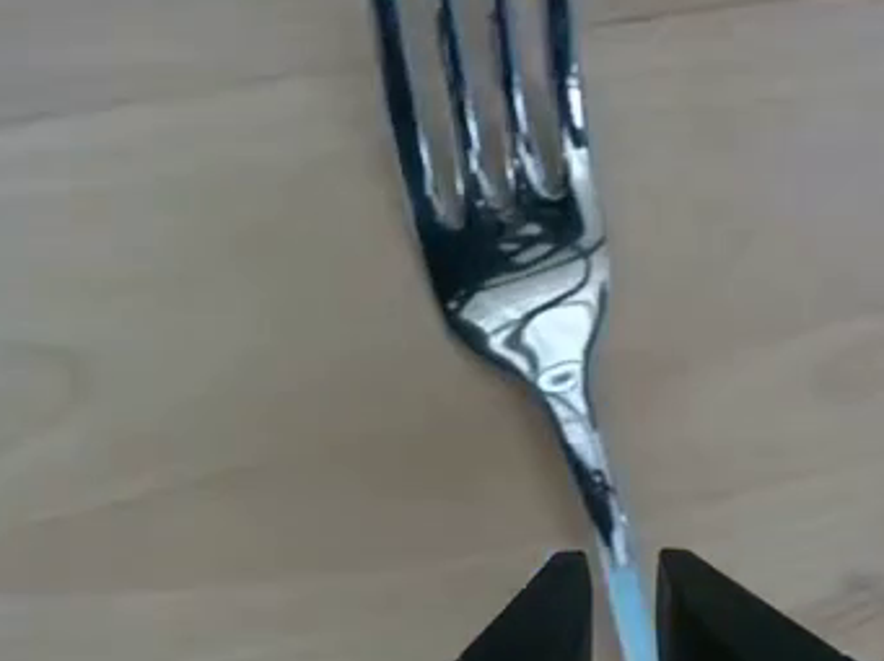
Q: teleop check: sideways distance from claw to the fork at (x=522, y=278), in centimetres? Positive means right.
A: -1.2
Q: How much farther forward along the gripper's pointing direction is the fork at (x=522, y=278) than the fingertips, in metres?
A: 0.017
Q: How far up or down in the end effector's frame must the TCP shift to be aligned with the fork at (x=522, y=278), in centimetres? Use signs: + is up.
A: 3.7
